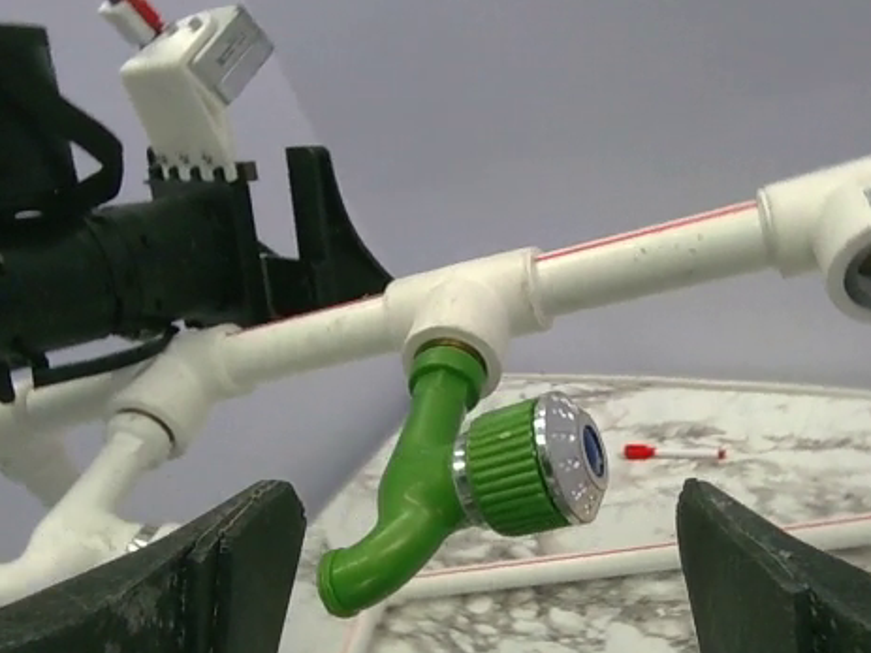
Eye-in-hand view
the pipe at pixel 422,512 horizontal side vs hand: left
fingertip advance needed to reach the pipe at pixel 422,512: 3 cm
